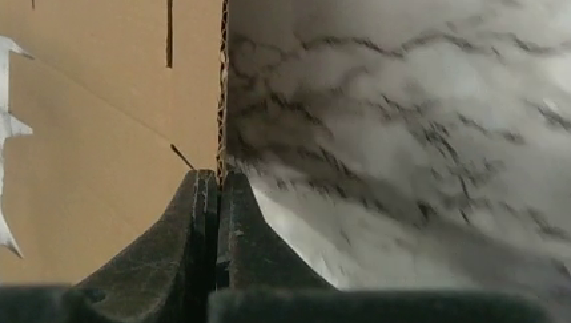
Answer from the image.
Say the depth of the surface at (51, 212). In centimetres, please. Roughly 34.1 centimeters from the viewpoint.
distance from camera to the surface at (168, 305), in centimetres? Close to 6.9 centimeters.
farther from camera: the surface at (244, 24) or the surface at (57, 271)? My answer is the surface at (57, 271).
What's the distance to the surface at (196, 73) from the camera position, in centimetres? Close to 20.0 centimeters.
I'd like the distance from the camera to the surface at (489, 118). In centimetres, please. 13.7 centimeters.
